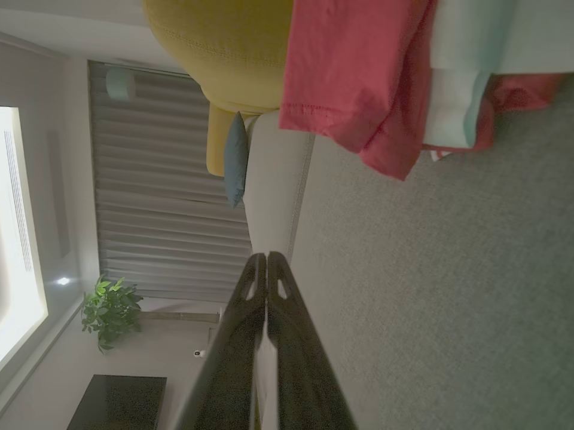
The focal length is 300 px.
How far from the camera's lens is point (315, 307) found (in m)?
0.31

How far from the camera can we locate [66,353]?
289.1cm

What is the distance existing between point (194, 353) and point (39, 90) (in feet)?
10.47

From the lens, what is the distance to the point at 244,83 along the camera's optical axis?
0.62m

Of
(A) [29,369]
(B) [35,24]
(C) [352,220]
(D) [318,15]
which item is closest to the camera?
(D) [318,15]

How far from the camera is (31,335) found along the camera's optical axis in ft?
9.15

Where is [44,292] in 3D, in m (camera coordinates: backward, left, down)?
(-3.034, 2.752, 0.878)

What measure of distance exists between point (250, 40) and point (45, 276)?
3.81m

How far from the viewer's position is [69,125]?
3251 millimetres

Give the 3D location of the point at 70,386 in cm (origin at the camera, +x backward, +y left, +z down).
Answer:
(-253.2, 210.4, 166.1)

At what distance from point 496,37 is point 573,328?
10.9cm

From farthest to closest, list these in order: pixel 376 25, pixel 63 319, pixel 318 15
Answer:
pixel 63 319, pixel 318 15, pixel 376 25

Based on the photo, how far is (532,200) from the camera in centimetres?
12.3

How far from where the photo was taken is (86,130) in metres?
3.30

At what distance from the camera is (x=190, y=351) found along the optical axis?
3.25m

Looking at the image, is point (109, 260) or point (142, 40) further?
point (109, 260)

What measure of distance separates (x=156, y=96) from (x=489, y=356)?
12.912ft

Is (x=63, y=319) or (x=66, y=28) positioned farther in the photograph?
(x=63, y=319)

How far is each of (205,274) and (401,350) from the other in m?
4.29

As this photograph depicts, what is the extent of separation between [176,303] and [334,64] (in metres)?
4.52

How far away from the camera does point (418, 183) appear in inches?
7.21

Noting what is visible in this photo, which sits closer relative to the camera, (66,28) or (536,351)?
(536,351)

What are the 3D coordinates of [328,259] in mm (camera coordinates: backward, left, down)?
(-291, -40, 44)
